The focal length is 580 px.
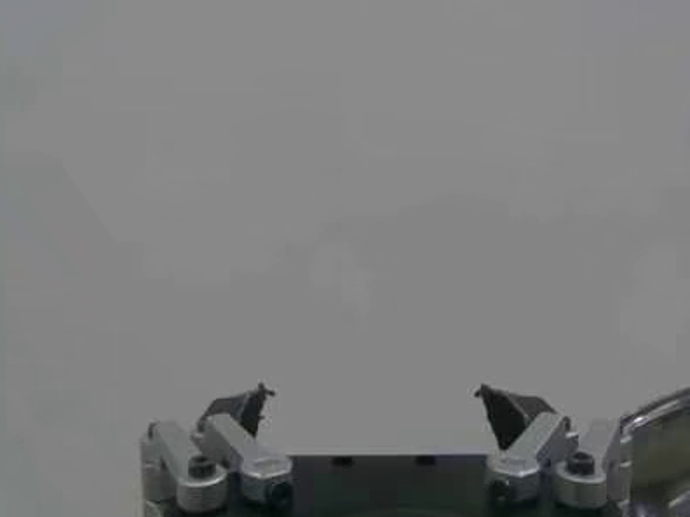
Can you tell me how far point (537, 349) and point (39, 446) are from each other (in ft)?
1.873

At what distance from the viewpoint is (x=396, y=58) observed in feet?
2.080

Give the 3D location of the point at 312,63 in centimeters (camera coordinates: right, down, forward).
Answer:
(-3.6, -21.5, 63.5)

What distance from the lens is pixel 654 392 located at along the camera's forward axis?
0.612 meters

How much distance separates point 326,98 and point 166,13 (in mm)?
203

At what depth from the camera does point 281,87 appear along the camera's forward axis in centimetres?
63.5

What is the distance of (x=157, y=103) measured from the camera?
0.638 metres

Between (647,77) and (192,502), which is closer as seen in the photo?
(192,502)

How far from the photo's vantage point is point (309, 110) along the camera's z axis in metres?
0.634

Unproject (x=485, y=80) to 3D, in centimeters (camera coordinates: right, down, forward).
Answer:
(15.4, -19.4, 63.1)

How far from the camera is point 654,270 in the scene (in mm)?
616

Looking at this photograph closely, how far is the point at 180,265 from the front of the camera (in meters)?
0.638

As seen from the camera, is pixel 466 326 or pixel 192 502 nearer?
pixel 192 502

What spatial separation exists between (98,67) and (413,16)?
356mm

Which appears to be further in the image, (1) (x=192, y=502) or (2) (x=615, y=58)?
(2) (x=615, y=58)

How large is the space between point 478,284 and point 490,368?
0.092 m

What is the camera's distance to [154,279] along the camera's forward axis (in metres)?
0.639

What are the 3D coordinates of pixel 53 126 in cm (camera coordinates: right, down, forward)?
(-32.8, -14.8, 64.2)

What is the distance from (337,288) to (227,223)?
0.141 metres

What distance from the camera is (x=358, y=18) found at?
637mm

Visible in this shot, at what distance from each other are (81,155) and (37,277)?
0.146 m
